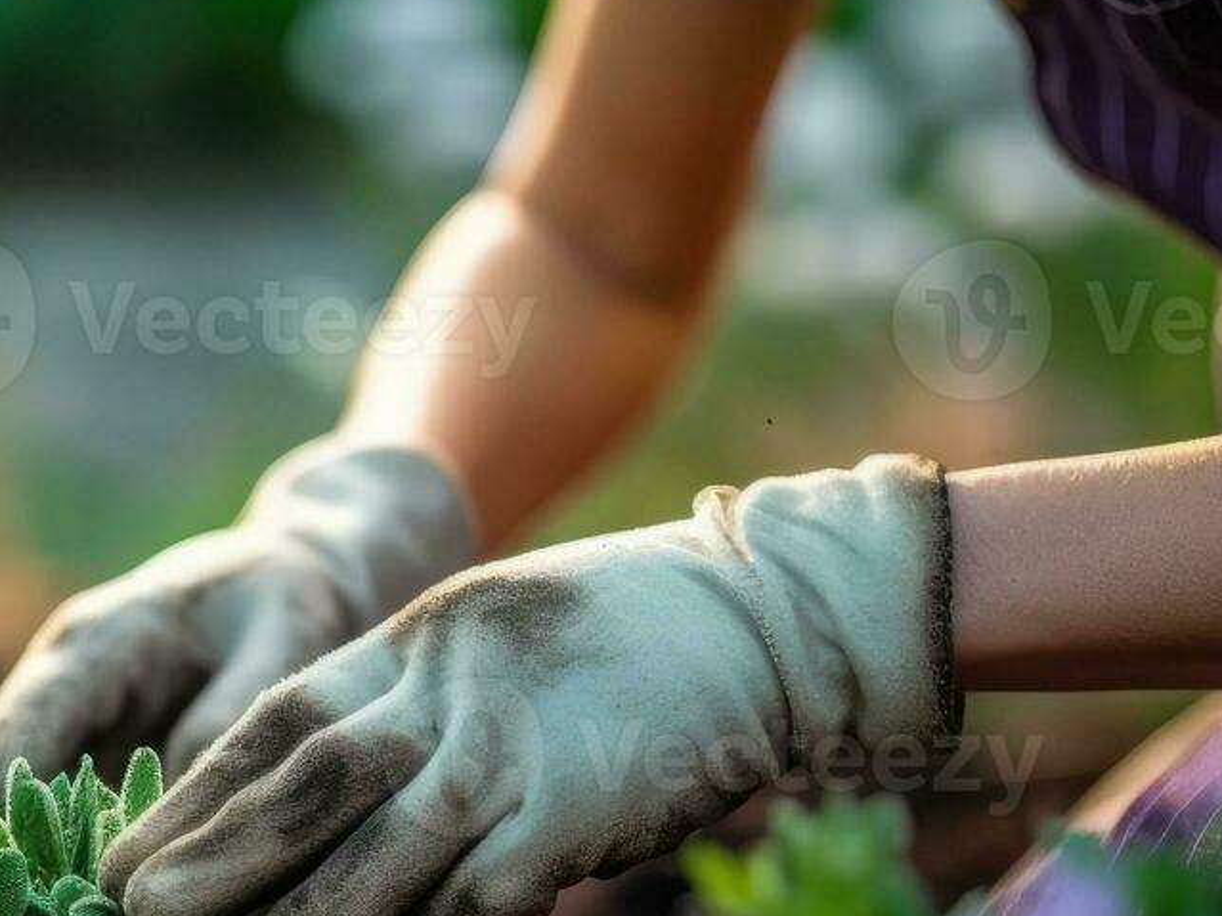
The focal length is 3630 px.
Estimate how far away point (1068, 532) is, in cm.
86.6
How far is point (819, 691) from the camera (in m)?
0.87
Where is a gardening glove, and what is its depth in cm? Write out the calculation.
Pixel: (549, 727)
Endpoints: (129, 913), (947, 551)
Size in the image = √((947 − 129)² + (913 − 551)²) = 895 px
Actual size ≈ 21.1 cm
Distance from the camera = focal length × actual size / size in the image = 3630 × 21.1 / 895 = 85.6 cm
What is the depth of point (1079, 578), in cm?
86.4
